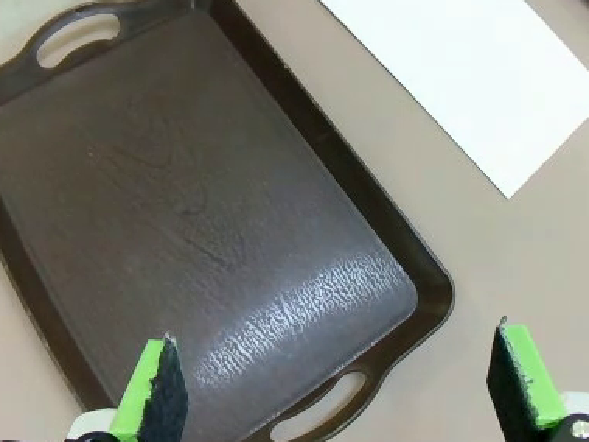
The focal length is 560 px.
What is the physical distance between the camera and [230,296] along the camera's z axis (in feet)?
1.42

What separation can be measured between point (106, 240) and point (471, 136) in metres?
0.34

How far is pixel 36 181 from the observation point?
43.7 cm

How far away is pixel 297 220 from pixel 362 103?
0.13 m

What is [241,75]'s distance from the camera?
1.626ft

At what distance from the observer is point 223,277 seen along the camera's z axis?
0.44 m

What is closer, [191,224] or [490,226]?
[191,224]

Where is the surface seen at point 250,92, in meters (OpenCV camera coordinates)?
(-0.039, -0.114, 0.492)

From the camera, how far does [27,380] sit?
1.287 ft

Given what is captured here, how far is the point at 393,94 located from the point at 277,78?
0.381 feet

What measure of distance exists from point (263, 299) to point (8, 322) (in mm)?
206

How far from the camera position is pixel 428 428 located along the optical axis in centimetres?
42.5

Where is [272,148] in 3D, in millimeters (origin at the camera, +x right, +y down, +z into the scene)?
(-19, -62, 478)

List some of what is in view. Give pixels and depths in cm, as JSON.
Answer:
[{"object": "white sheet", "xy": [454, 50], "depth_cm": 55.1}]

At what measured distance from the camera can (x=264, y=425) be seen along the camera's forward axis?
0.41m

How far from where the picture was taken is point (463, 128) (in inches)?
20.49

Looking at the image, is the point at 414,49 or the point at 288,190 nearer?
the point at 288,190
